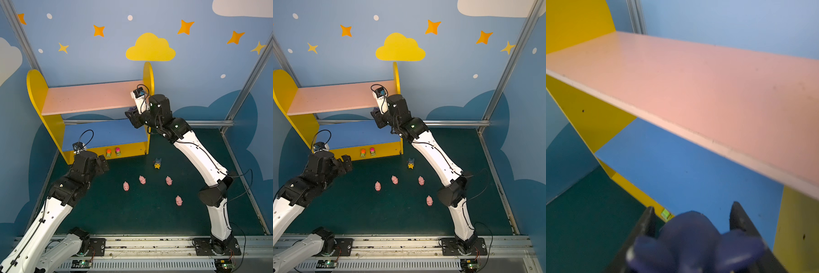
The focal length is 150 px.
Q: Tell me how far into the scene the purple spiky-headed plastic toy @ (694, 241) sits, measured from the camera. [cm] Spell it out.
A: seven centimetres
